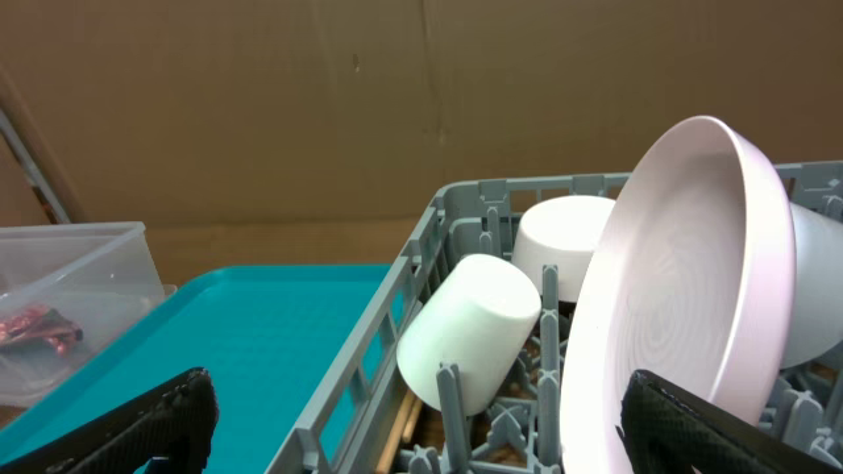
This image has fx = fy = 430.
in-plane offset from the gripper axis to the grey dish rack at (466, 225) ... right 5.1 cm, then down 11.5 cm
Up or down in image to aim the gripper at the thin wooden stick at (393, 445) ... down
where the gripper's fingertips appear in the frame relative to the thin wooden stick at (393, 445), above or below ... above
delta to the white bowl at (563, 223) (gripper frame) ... right 11.7 cm, then down 6.5 cm, then forward 25.2 cm
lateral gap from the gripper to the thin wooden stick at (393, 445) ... left 1.6 cm
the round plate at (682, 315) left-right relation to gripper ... right
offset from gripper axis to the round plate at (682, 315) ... right 12.8 cm, then down 5.0 cm
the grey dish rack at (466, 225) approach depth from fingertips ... 36.2 cm
